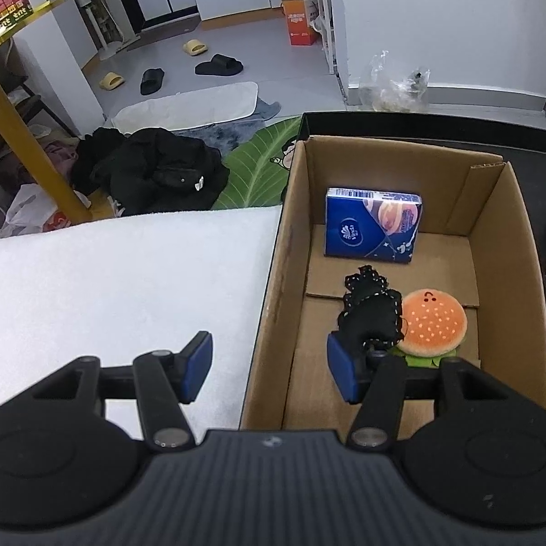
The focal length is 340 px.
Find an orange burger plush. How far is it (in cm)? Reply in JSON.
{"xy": [435, 323], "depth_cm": 19.7}
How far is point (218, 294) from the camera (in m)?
0.285
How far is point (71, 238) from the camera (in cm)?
35.2
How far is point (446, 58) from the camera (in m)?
0.915
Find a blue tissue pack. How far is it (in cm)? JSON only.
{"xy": [373, 225], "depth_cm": 23.7}
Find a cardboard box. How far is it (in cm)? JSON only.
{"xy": [521, 246], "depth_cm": 16.5}
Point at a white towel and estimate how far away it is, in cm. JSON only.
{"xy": [71, 282], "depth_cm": 31.9}
